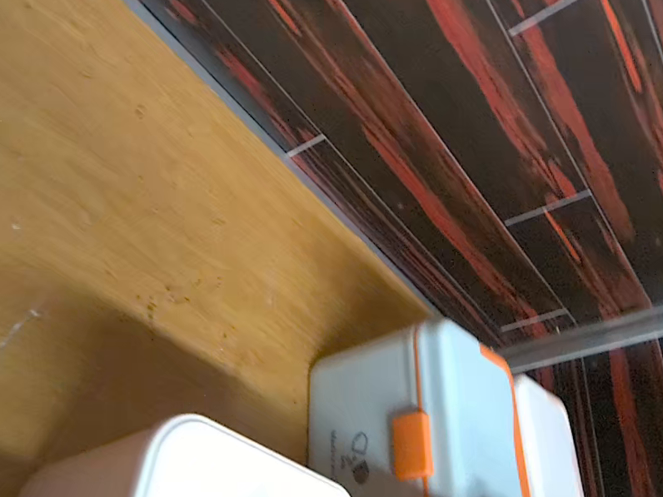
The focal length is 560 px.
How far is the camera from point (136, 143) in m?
0.478

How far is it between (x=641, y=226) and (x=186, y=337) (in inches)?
21.98

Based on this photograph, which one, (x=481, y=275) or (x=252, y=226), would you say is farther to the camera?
(x=481, y=275)

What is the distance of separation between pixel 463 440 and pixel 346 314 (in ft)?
0.784

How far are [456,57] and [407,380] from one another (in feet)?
0.943

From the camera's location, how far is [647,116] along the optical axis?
1.835 ft

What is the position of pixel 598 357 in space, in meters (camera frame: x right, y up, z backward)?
(0.409, -0.157, -0.827)

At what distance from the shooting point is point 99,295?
407mm

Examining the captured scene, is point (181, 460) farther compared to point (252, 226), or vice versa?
point (252, 226)

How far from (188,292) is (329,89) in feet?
0.801

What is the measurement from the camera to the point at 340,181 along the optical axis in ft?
2.203

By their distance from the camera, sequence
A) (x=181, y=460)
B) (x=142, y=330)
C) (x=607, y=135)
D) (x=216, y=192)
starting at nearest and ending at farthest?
(x=181, y=460), (x=142, y=330), (x=216, y=192), (x=607, y=135)

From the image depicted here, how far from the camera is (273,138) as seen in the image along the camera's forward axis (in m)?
0.633

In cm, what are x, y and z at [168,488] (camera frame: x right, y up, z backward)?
(-7.5, -10.5, -26.2)

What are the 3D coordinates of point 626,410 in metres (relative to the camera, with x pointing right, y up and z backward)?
(0.418, -0.215, -0.761)

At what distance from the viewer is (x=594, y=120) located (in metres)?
0.568

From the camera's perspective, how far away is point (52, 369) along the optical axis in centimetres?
36.4

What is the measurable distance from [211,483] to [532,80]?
0.449 m

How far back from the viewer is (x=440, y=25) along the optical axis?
0.511m

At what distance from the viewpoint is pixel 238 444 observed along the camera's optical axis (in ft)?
0.972

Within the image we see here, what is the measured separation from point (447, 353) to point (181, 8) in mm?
378

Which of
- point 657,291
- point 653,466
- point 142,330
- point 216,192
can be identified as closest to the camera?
point 142,330

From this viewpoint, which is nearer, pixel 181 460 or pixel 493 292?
pixel 181 460
